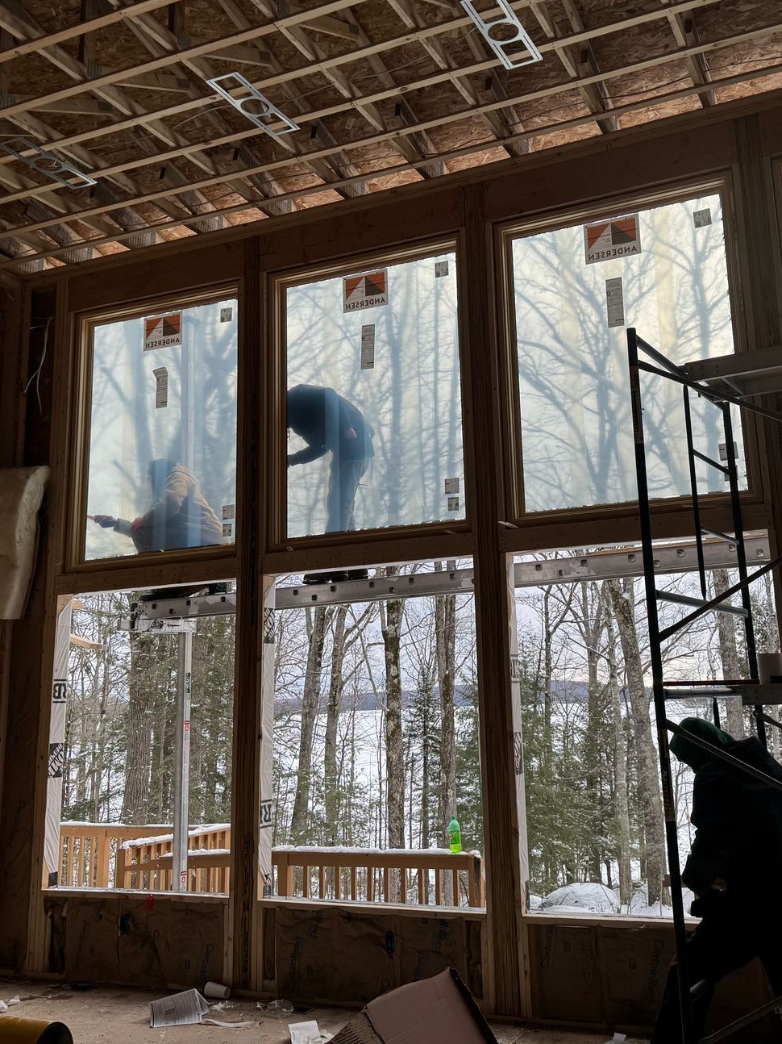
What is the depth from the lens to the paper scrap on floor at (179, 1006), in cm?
531.2
